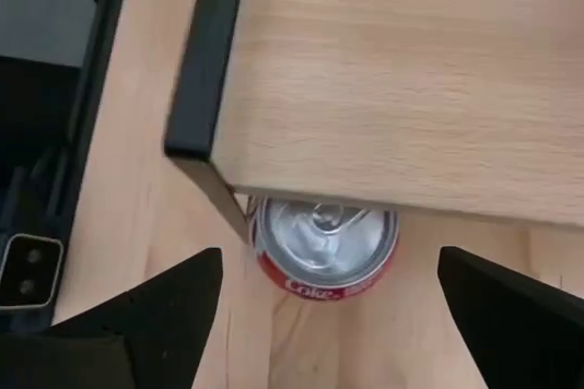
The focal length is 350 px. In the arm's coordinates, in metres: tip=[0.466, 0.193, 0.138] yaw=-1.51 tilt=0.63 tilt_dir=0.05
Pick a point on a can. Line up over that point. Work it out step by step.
Can: at (324, 245)
Going straight down, the gripper lands at: (328, 264)
Offset right in the picture ≈ -0.002 m
Offset up in the picture ≈ 0.007 m
Picture right, in the arm's axes = (cos(yaw), sin(yaw)) = (cos(-1.51), sin(-1.51)) = (0.061, -0.998)
Picture up, in the arm's axes = (-sin(yaw), cos(yaw)) = (0.998, 0.061)
Move = offset right × picture right + offset up × picture up = -0.002 × (0.061, -0.998) + 0.007 × (0.998, 0.061) = (0.007, 0.002) m
Goal = tip + move = (0.466, 0.193) + (0.007, 0.002) = (0.473, 0.195) m
Length of the move = √(0.007² + 0.002²) = 0.007 m
Lined up before moving (within 0.02 m)? 0.007 < 0.02, so yes
